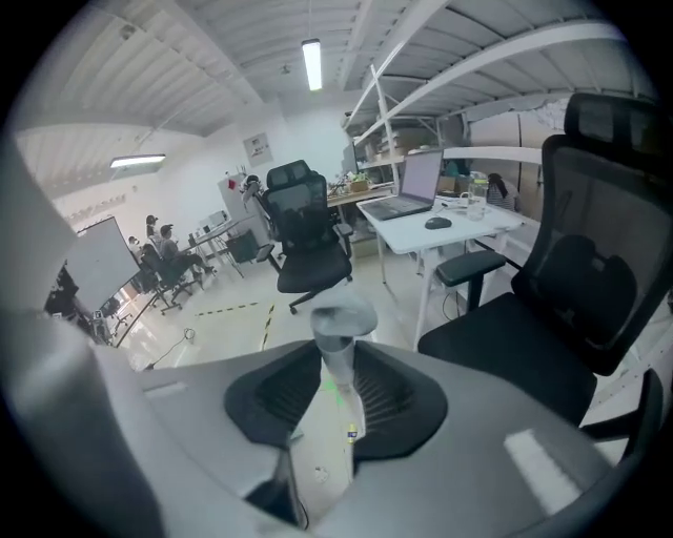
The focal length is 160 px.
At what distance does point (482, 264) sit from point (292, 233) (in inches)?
48.76

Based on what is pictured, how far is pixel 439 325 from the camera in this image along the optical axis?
973mm

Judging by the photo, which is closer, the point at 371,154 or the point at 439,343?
the point at 439,343

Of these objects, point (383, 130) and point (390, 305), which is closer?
point (390, 305)

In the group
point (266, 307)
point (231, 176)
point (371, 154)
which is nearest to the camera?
point (266, 307)

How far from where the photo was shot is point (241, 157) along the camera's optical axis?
257.5 centimetres

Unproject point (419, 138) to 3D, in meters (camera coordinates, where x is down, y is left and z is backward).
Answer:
(-1.302, -0.826, -1.245)

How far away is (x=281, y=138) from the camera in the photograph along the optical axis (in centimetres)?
251.6

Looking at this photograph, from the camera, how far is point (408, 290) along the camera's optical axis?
4.368 ft

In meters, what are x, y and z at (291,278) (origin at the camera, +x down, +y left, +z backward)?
(0.083, 0.301, -1.021)

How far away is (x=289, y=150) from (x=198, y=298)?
3.12m

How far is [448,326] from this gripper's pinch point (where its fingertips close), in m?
0.49

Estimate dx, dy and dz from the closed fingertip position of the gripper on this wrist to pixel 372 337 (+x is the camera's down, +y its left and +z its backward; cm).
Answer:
(44.7, -25.3, -93.4)

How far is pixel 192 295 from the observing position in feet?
6.94

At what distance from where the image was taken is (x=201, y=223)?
2.40 m

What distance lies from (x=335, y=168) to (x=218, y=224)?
2632 millimetres

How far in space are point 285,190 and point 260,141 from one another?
8.310 feet

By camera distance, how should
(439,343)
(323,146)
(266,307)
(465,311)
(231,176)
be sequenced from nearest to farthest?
1. (439,343)
2. (465,311)
3. (266,307)
4. (231,176)
5. (323,146)

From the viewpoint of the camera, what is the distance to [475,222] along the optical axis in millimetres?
479

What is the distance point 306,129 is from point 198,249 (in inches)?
135.65

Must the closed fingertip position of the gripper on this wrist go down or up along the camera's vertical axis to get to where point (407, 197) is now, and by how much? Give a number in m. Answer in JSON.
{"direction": "up", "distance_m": 0.466}

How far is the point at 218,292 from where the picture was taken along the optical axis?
2.02 metres

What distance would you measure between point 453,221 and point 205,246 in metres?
4.40

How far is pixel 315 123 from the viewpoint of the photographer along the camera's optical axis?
98.44 inches

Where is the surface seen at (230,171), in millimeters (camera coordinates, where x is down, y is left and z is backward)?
(-1985, 2233, -2668)

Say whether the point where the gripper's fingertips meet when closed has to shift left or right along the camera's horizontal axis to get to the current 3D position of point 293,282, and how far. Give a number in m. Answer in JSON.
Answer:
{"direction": "left", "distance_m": 0.271}

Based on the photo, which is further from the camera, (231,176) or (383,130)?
(231,176)
